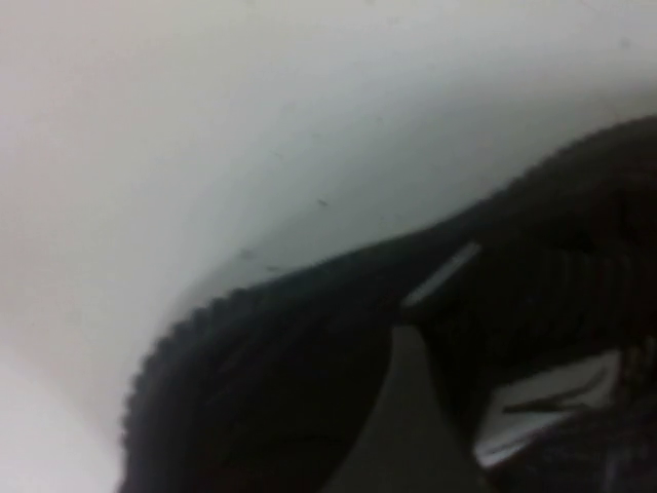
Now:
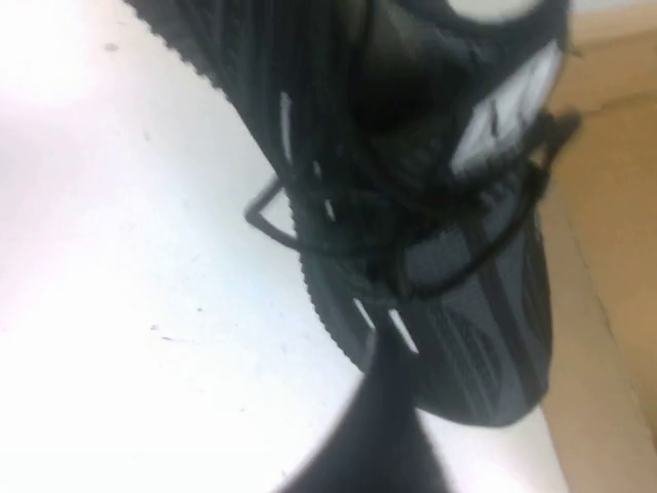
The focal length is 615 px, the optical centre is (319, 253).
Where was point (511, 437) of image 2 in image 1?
out of view
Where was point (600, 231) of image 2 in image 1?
out of view
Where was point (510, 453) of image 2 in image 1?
out of view
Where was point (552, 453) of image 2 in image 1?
out of view
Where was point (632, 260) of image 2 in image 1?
out of view
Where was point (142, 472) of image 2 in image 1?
out of view
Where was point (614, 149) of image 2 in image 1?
out of view
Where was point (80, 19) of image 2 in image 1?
out of view
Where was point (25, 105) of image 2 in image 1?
out of view
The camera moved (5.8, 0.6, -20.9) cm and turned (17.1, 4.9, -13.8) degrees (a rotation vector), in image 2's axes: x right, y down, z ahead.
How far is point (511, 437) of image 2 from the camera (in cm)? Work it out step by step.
Match in image 1: out of view, so can't triangulate
Depth by eye: about 40.7 cm
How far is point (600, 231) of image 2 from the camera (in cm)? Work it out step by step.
Match in image 1: out of view, so can't triangulate
Depth by eye: about 45.1 cm
